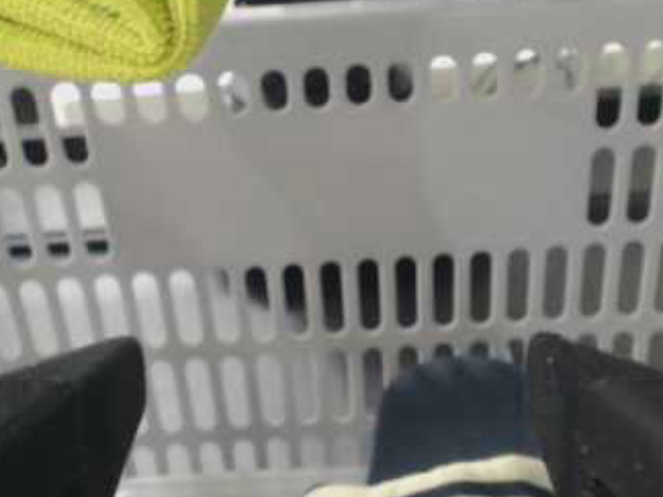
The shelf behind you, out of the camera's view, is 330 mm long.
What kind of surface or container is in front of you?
It is a light grey or white plastic basket with rows of slots.
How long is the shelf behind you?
330 mm
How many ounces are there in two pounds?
There are 32 ounces in two pounds.
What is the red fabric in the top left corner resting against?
That fabric is yellow-green, not red.
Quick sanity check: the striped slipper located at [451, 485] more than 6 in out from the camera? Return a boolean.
True
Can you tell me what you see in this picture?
I see a pale slotted plastic basket with a yellow-green fabric item at the top left, a navy item with a cream stripe near the bottom, and my dark gripper fingers at either side.
